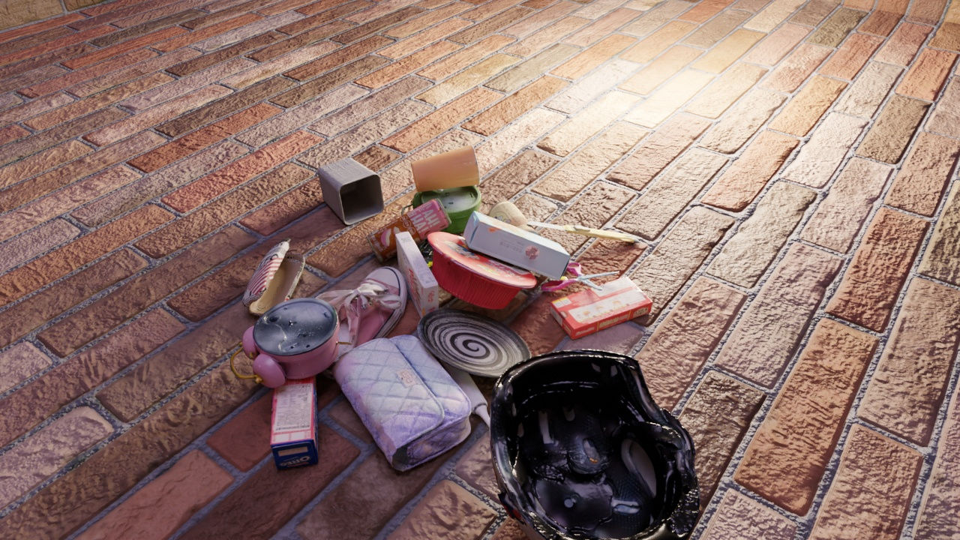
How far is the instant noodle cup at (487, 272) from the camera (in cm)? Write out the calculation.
Opposite edges: (428, 234), (532, 288)
Actual size across the view ≈ 19.1 cm
Size in pixels = √((532 − 428)² + (288 − 234)²) = 117 px
Focal length ≈ 690 px
Distance = focal length × actual size ÷ size in pixels = 690 × 19.1 ÷ 117 = 112.6 cm
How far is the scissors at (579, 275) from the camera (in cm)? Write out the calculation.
Opposite edges: (540, 288), (618, 271)
Actual size across the view ≈ 13.6 cm
Size in pixels = √((618 − 540)² + (288 − 271)²) = 80 px
Distance = focal length × actual size ÷ size in pixels = 690 × 13.6 ÷ 80 = 117.3 cm
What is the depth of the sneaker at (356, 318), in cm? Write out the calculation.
Opposite edges: (399, 270), (339, 358)
Actual size across the view ≈ 16.7 cm
Size in pixels = √((399 − 339)² + (358 − 270)²) = 107 px
Distance = focal length × actual size ÷ size in pixels = 690 × 16.7 ÷ 107 = 107.7 cm
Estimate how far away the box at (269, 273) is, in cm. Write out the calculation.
Opposite edges: (290, 241), (248, 309)
Actual size across the view ≈ 13.7 cm
Size in pixels = √((290 − 248)² + (309 − 241)²) = 80 px
Distance = focal length × actual size ÷ size in pixels = 690 × 13.7 ÷ 80 = 118.2 cm
